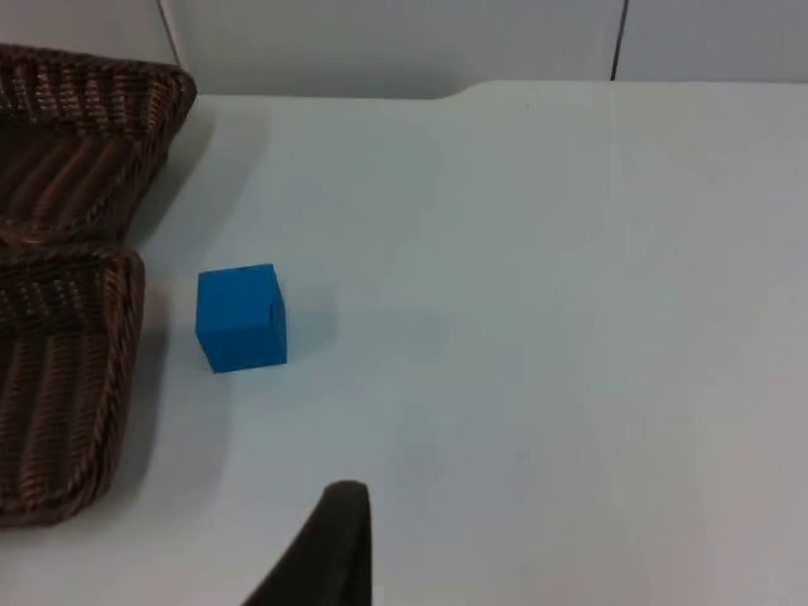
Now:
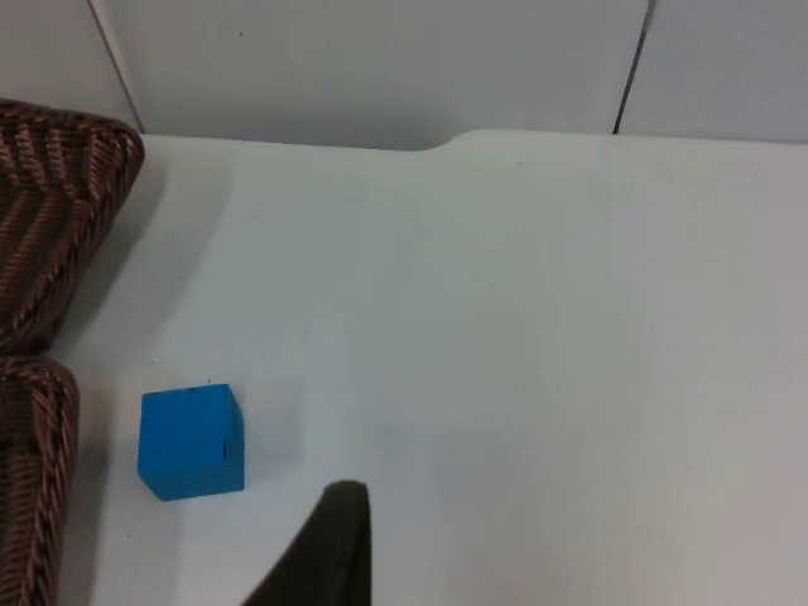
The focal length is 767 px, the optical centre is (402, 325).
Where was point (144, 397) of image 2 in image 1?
[200, 275]
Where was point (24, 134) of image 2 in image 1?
[91, 83]
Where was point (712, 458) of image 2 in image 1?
[708, 330]
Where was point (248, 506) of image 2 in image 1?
[290, 376]
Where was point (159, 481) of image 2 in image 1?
[214, 345]
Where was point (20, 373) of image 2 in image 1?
[93, 252]
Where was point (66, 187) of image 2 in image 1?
[126, 131]
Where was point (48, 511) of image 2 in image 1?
[120, 355]
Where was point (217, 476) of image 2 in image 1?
[264, 344]
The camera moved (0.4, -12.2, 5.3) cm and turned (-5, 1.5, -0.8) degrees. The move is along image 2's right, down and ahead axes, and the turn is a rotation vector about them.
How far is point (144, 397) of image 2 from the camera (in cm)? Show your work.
Same point in image 1: (200, 275)
Lens distortion: small
With the camera's turn undone = (200, 275) rotated by (5, -1.5, 0.8) degrees = (177, 204)
Shift in y = 204 - 397 = -193 px
Pixels from centre = 204 - 325 = -121 px
Depth = (focal length × move down - pixels from centre × move ahead) / shift = (767 × (-12.2) - (-121) × 5.3) / (-193) = (-9357.4 - (-641.3)) / (-193) = -8716.1 / (-193) = 45.2 cm
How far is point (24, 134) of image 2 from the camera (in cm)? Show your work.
Same point in image 1: (91, 83)
Lens distortion: small
With the camera's turn undone = (91, 83) rotated by (5, -1.5, 0.8) degrees = (61, -1)
Shift in y = -1 - 134 = -135 px
Pixels from centre = -1 - 325 = -326 px
Depth = (focal length × move down - pixels from centre × move ahead) / shift = (767 × (-12.2) - (-326) × 5.3) / (-135) = (-9357.4 - (-1727.8)) / (-135) = -7629.6 / (-135) = 56.5 cm
